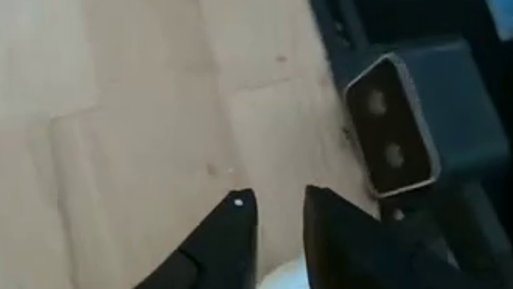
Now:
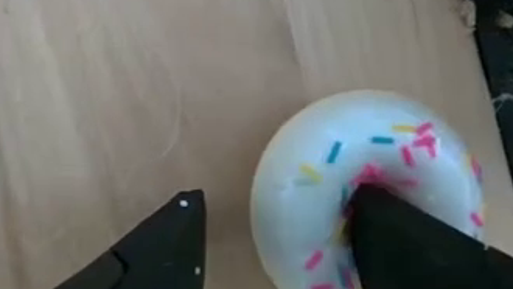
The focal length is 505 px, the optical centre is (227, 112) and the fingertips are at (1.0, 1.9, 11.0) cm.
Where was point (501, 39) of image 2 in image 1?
[397, 226]
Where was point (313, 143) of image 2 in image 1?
out of view
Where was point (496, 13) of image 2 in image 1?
[393, 211]
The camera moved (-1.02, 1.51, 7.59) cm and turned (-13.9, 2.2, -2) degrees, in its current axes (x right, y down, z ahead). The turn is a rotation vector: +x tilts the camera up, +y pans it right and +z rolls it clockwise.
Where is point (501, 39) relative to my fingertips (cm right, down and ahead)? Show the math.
Same point in image 1: (397, 226)
Lens distortion: small
Corrected for the turn = (397, 226) rotated by (13.9, -2.2, 2) degrees = (370, 106)
Parallax in x = 370 - 501 = -131 px
Pixels from centre = 370 - 227 = 143 px
Depth = (focal length · move right - pixels from centre · move ahead) / parallax = (505 · (-1.02) - 143 · 7.59) / (-131) = (-515.1 - 1085.37) / (-131) = -1600.47 / (-131) = 12.2 cm
Right of the camera = (x - centre x) · depth / focal length = (501 - 227) · 12.2 / 505 = 6.6 cm
Down from the camera = (y - centre y) · depth / focal length = (39 - 112) · 12.2 / 505 = -1.8 cm
Offset = (right, down, depth) - fingertips = (6.6, -1.8, 12.2) - (1.0, 1.9, 11.0) = (5.6, -3.7, 1.2) cm
Would closing now pinch that exact spot? no
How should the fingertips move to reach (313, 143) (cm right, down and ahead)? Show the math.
Same point in image 1: out of view, so can't triangulate
Depth by eye ≈ 9.4 cm
Right of the camera = (x - centre x) · depth / focal length = (313 - 227) · 9.4 / 505 = 1.6 cm
Down from the camera = (y - centre y) · depth / focal length = (143 - 112) · 9.4 / 505 = 0.6 cm
Offset = (right, down, depth) - fingertips = (1.6, 0.6, 9.4) - (1.0, 1.9, 11.0) = (0.6, -1.3, -1.6) cm
Would closing now pinch that exact spot? maybe
